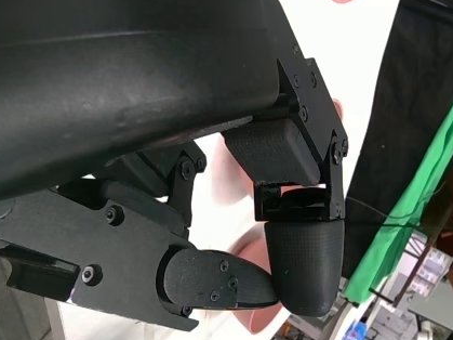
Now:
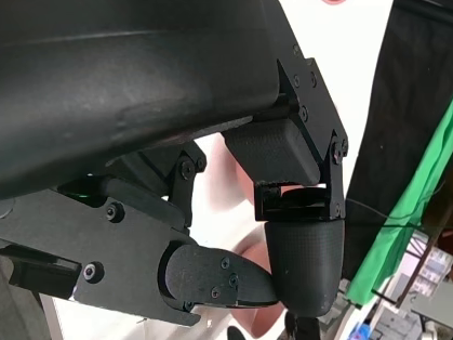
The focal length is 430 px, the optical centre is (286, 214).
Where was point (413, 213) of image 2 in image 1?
[413, 213]
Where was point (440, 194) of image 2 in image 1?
[440, 194]
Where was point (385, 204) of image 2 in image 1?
[385, 203]
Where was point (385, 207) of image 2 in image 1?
[385, 206]
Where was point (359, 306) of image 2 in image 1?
[356, 305]
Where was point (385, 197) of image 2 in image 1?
[385, 196]
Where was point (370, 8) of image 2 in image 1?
[376, 7]
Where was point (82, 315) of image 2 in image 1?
[83, 307]
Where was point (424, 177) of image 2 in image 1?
[425, 177]
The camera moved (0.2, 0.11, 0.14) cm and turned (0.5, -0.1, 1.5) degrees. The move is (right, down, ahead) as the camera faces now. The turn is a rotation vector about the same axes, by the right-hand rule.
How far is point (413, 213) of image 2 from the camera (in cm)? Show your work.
In image 1: (413, 213)
Lens distortion: small
Without the rotation = (413, 213) rotated by (-0.5, 0.1, -1.5) degrees = (414, 213)
Shift in x = 414 - 413 = 1 px, too small to triangulate
Estimated depth ≈ 106.0 cm
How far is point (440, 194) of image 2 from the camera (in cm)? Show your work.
In image 1: (440, 194)
Lens distortion: small
Without the rotation = (440, 194) rotated by (-0.5, 0.1, -1.5) degrees = (440, 194)
Shift in x = 440 - 440 = 0 px, too small to triangulate
Estimated depth ≈ 128.1 cm
